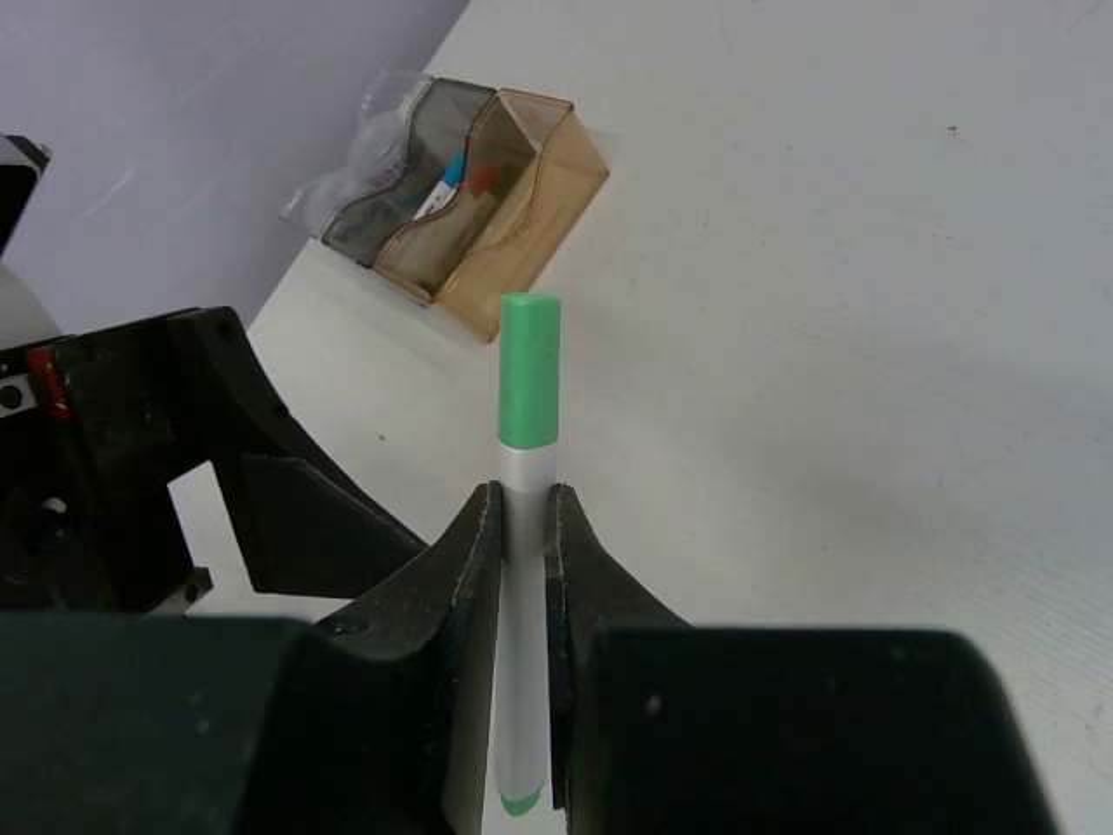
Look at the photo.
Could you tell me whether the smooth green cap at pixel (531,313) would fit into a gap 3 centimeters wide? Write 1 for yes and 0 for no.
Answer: 1
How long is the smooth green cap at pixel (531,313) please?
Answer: 3.0 centimeters
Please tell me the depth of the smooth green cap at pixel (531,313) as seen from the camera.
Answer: 13.1 centimeters
